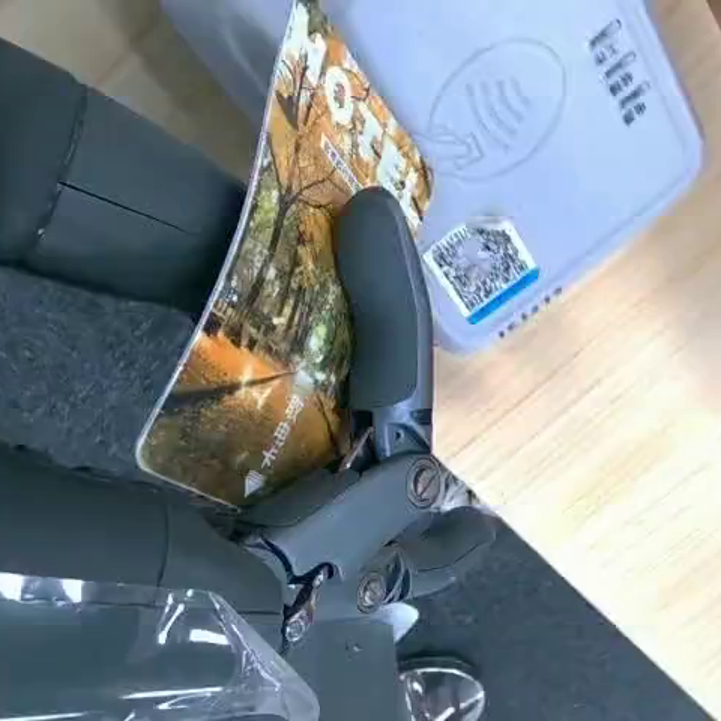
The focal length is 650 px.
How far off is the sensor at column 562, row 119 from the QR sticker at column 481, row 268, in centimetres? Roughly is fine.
4 cm
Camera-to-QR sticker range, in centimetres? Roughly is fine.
16 cm
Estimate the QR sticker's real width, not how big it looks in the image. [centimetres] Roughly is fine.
2 cm
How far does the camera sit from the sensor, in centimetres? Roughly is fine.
15 cm
